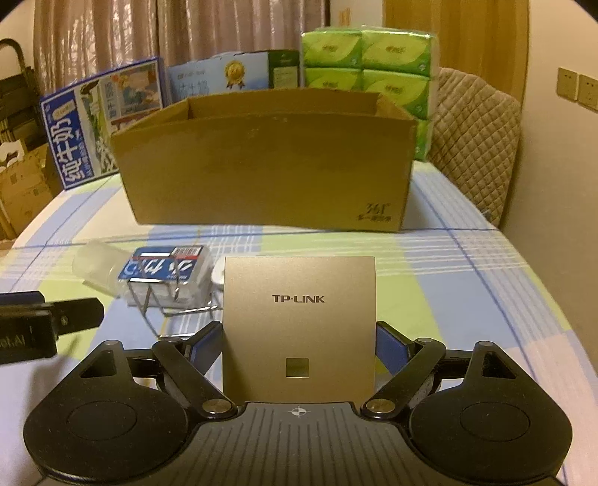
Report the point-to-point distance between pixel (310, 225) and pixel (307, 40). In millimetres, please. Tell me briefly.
They're about 419mm apart.

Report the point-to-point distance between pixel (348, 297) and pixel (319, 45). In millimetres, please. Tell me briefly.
They're about 526mm apart.

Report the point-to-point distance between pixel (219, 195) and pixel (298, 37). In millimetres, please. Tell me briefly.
They're about 1330mm apart.

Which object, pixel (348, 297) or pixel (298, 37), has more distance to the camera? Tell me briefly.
Farther: pixel (298, 37)

